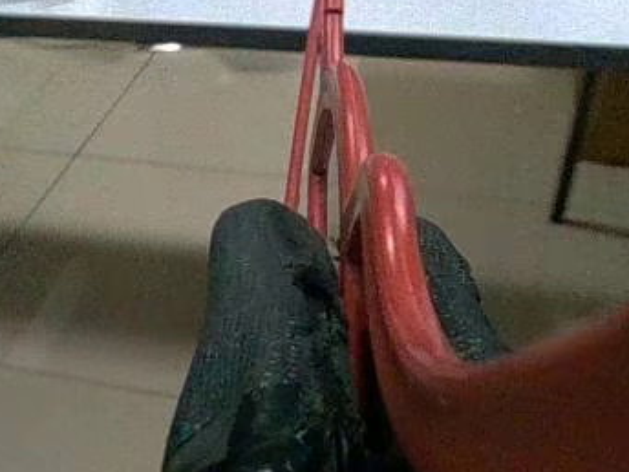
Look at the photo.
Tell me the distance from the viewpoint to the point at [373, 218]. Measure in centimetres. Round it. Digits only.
7
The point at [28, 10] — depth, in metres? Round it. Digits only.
0.47
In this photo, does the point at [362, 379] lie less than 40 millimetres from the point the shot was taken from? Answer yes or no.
no
